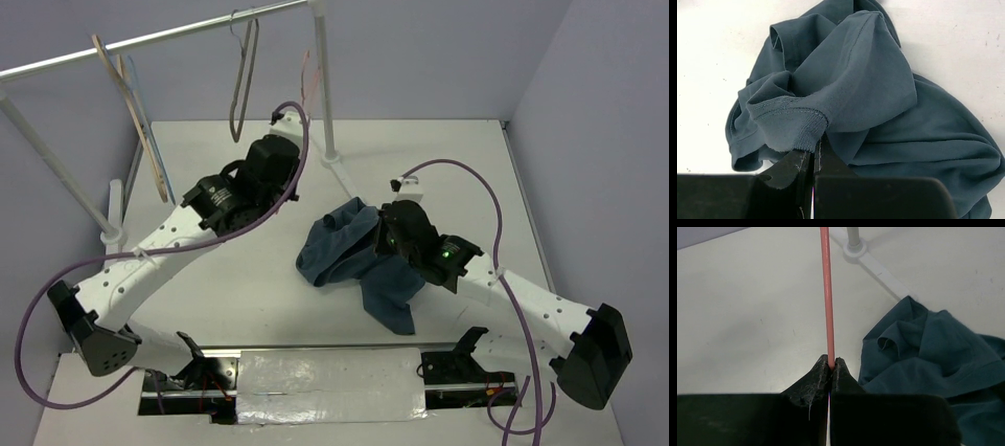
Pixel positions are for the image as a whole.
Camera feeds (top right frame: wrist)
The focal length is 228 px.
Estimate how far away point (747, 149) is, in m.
0.264
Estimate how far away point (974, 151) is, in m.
0.191
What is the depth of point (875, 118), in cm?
18.6
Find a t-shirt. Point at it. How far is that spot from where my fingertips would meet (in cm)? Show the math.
Where the fingertips would meet: pixel (816, 136), depth ≈ 14.9 cm
T-shirt: pixel (866, 86), depth ≈ 18.0 cm
Ahead = object depth - fingertip depth = 18.0 - 14.9 = 3.1 cm
Right of the fingertips ≈ 3.9 cm
Down from the fingertips ≈ -3.6 cm
Straight-line distance = √(ahead² + right² + down²) = √(3.1² + 3.9² + (-3.6)²) = 6.1 cm
